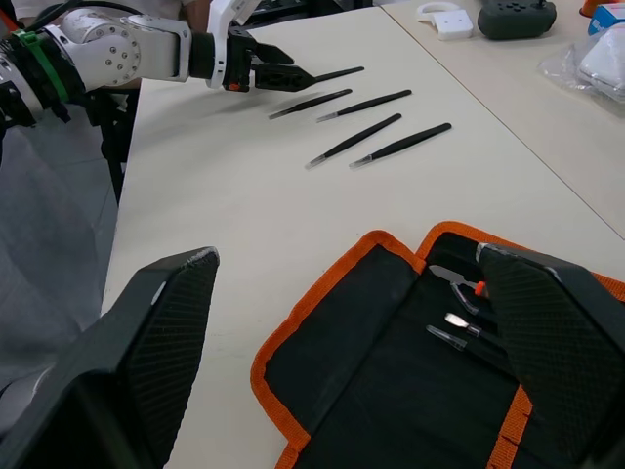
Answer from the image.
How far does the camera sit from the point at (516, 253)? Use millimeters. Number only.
86
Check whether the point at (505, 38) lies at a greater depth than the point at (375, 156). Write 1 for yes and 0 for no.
1
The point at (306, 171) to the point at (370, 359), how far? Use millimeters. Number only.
196
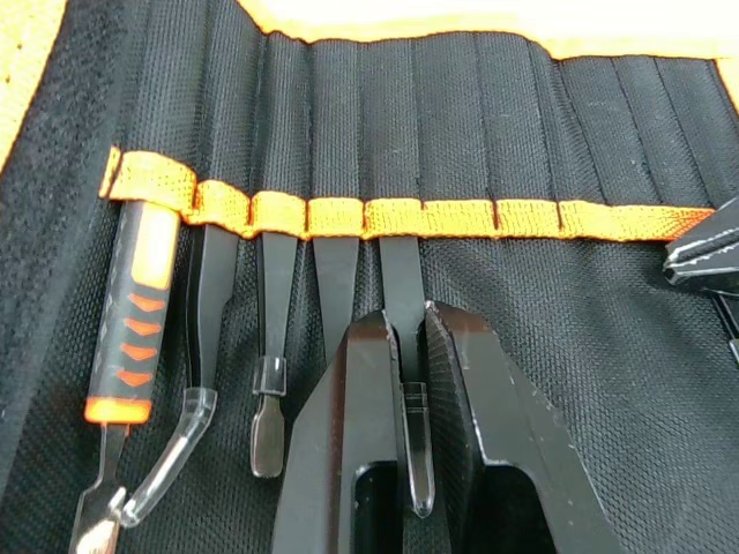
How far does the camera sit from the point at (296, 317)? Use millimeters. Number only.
102
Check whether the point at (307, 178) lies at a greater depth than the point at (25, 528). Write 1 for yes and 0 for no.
1
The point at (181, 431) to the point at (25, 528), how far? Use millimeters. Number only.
26
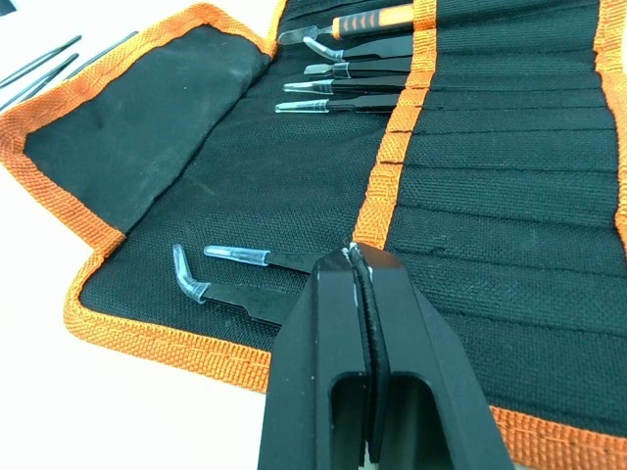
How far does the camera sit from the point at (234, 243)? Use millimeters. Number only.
127
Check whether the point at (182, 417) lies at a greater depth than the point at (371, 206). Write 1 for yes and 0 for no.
0
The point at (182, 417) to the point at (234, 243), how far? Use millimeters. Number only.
54
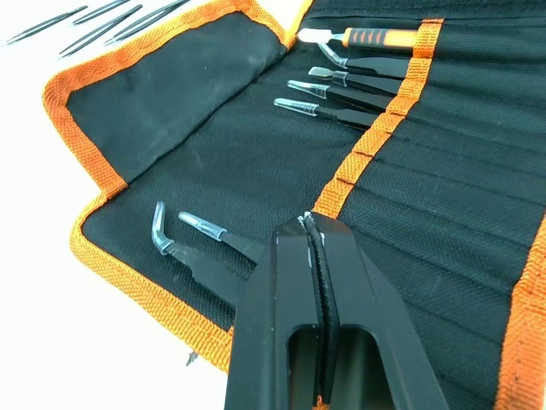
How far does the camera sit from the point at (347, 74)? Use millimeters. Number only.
176
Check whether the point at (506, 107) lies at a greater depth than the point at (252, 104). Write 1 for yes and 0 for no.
0
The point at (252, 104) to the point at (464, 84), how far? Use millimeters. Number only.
103
